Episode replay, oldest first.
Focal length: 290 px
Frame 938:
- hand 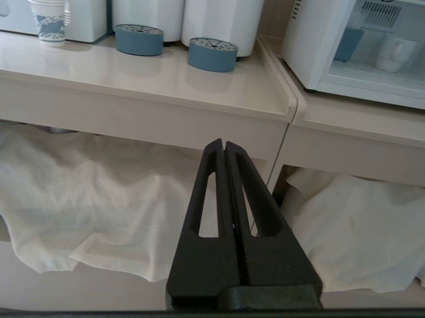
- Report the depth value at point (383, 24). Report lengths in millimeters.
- 750 millimetres.
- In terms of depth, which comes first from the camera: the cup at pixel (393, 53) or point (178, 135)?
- That's point (178, 135).
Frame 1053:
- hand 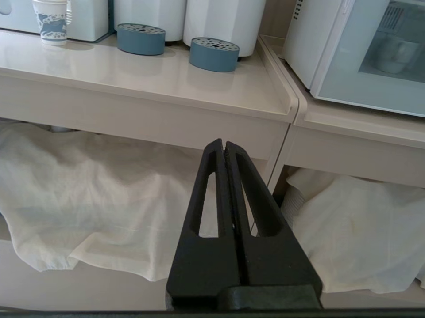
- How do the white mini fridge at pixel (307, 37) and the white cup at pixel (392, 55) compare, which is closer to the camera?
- The closer one is the white cup.
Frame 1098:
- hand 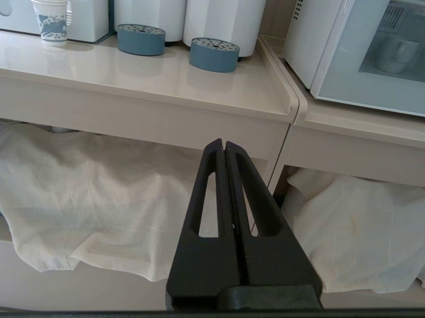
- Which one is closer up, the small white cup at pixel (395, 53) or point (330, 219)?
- The small white cup at pixel (395, 53) is closest.
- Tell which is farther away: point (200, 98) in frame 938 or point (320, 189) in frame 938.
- I think point (320, 189) in frame 938.
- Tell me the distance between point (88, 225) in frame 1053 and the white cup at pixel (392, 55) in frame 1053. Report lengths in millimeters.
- roughly 824 millimetres
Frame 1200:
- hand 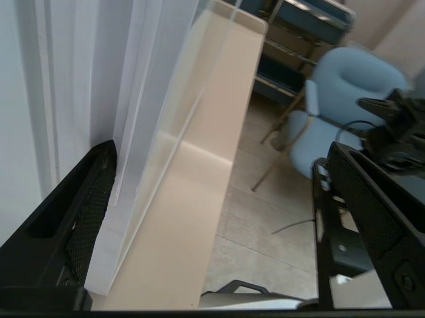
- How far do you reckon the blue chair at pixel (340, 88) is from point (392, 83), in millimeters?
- 356 millimetres
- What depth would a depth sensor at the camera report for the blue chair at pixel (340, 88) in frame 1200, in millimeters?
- 1910 millimetres or so.
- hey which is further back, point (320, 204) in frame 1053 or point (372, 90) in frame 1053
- It would be point (320, 204) in frame 1053.
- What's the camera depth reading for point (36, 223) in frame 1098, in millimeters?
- Approximately 775 millimetres.
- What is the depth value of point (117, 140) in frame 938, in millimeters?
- I'd say 827 millimetres.
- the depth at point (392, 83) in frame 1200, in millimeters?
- Somewhere near 1947 millimetres.
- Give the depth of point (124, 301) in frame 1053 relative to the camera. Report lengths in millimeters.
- It's roughly 892 millimetres from the lens.
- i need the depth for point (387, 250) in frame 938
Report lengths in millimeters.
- Its depth is about 814 millimetres.
